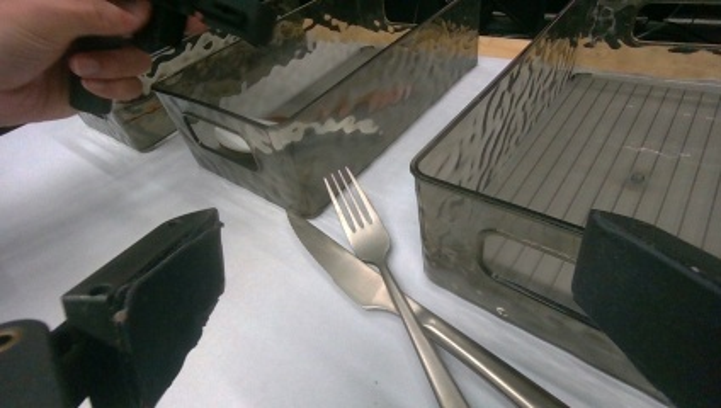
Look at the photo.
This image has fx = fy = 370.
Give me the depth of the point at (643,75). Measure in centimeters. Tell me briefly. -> 29.8 centimeters or so.
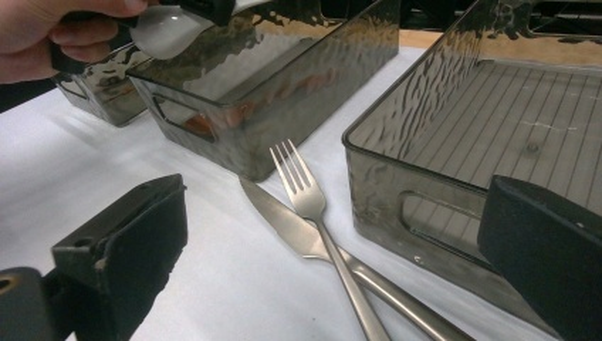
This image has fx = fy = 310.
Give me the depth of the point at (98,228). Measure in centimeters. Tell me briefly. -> 6.1 centimeters or so.
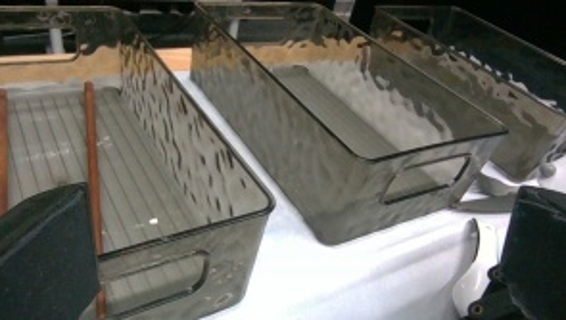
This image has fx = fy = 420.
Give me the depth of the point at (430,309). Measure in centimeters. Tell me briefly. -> 26.5 centimeters or so.
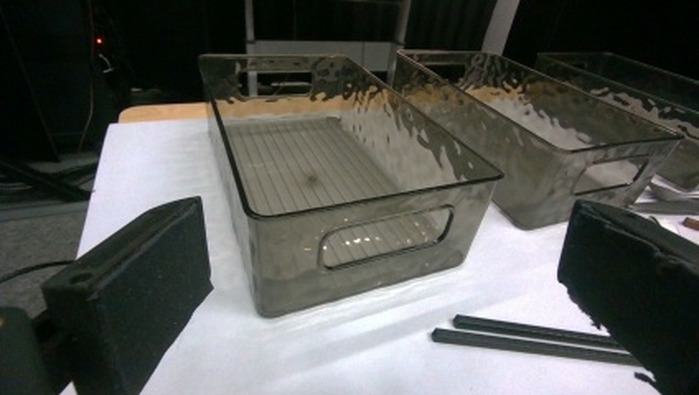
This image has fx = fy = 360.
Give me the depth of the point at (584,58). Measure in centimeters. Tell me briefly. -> 55.8 centimeters or so.
